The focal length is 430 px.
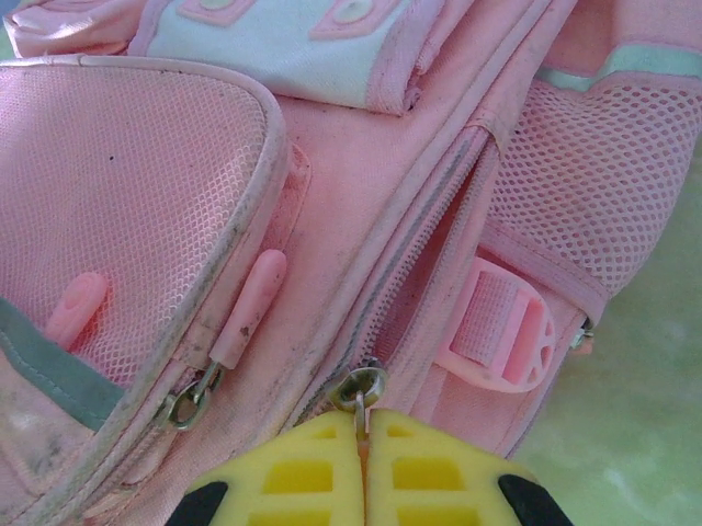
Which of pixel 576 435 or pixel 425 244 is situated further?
pixel 576 435

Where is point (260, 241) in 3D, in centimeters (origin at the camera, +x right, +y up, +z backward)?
(-2.3, 0.5, -10.4)

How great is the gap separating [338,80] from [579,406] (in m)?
0.153

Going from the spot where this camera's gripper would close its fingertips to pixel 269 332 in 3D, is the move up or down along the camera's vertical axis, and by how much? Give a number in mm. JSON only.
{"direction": "up", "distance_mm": 20}

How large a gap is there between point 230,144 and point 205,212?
0.020m

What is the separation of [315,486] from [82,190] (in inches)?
4.40

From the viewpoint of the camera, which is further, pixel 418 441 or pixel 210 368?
pixel 210 368

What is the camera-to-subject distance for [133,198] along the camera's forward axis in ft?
0.389

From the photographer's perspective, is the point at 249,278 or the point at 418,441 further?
the point at 249,278

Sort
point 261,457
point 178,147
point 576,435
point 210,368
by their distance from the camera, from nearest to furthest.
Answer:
point 261,457
point 210,368
point 178,147
point 576,435

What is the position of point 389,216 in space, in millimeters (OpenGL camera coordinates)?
(8, 11, -100)

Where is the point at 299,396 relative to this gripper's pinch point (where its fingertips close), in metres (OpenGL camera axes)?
(-0.014, 0.007, 0.000)

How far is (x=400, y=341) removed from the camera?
100mm

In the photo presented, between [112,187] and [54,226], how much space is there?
23 mm

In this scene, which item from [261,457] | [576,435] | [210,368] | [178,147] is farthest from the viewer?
[576,435]

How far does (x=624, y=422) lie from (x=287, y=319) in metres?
0.144

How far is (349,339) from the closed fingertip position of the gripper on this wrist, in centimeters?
2.0

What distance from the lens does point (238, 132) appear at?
0.113 m

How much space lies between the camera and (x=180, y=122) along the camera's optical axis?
0.123 metres

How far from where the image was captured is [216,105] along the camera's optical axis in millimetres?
119

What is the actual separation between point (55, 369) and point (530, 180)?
0.141 meters

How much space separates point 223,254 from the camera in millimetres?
99

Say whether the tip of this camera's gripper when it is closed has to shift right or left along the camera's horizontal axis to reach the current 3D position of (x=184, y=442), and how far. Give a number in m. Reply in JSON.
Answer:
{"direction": "left", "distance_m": 0.041}

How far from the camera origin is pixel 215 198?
10.8cm

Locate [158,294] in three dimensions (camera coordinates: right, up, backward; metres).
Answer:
(-0.047, -0.007, -0.103)

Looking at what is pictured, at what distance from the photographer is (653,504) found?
0.153 metres

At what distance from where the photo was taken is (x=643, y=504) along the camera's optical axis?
15.4cm
